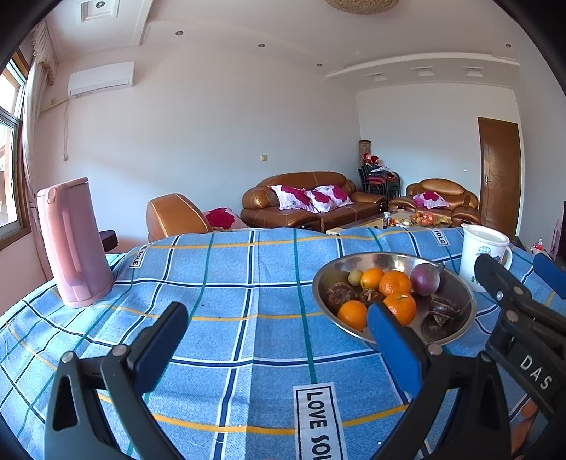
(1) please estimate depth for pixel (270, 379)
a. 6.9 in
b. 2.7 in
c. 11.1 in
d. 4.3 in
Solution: a. 6.9 in
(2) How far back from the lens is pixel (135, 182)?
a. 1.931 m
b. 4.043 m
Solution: a. 1.931 m
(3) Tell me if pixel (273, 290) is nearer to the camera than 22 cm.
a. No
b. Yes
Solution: a. No
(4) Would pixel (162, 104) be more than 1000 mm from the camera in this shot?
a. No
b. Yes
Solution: b. Yes
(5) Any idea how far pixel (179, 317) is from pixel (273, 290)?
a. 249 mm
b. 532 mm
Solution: a. 249 mm
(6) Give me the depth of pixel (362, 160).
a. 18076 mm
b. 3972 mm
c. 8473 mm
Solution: b. 3972 mm
